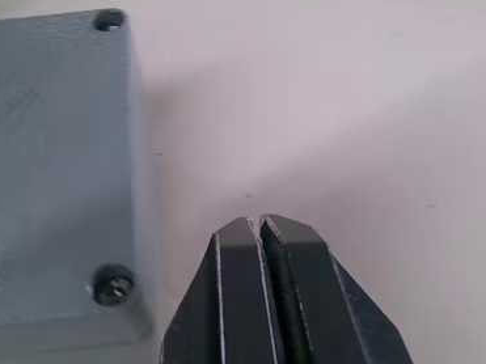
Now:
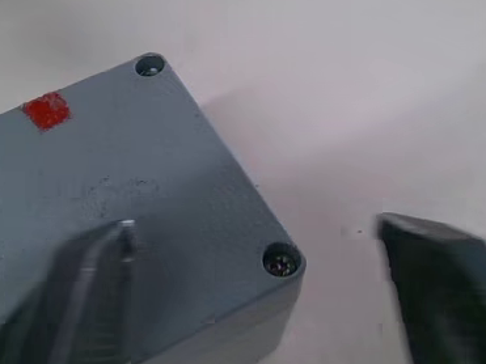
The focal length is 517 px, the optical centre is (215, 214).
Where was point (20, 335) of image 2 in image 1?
on the gripper
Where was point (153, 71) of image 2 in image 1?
moved
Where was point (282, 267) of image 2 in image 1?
moved
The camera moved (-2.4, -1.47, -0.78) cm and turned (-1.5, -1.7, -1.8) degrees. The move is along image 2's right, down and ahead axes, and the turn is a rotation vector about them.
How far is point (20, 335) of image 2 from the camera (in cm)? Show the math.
Match in image 1: it moves with the camera, so can't triangulate
Depth ~ 7.2 cm
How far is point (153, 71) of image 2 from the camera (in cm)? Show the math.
Match in image 1: it moved, so can't triangulate
Depth ~ 13.8 cm
